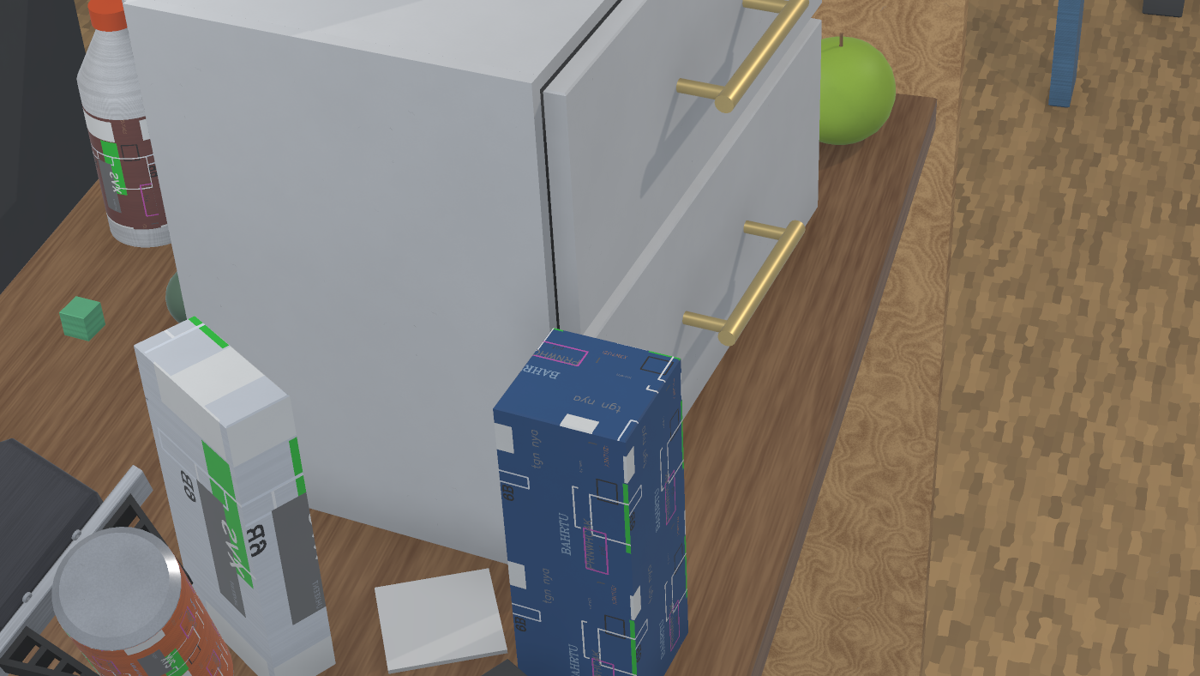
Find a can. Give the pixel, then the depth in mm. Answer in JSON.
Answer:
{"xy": [135, 608], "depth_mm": 871}

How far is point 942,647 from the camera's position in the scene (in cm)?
235.7

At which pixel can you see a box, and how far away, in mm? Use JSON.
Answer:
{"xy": [594, 508], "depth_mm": 1039}

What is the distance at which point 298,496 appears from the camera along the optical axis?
1083mm

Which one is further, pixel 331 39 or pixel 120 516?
pixel 331 39

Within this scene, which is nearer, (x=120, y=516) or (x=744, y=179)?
(x=120, y=516)

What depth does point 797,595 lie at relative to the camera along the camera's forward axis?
2.015m

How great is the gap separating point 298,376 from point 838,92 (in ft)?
1.604

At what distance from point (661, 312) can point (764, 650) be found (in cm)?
19.7

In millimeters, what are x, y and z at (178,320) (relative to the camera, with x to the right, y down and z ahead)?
(-273, -11, 1390)

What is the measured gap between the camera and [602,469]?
1.021 m

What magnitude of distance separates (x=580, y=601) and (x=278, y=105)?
293 mm

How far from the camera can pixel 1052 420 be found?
8.696ft

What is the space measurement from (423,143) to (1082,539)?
159.8 centimetres

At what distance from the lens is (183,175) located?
1.142m

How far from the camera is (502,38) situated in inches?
41.05

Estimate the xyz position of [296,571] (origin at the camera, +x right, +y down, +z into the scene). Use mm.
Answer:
(-157, 121, 1107)

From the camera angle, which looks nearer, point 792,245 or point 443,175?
point 443,175

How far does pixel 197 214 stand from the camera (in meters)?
1.155
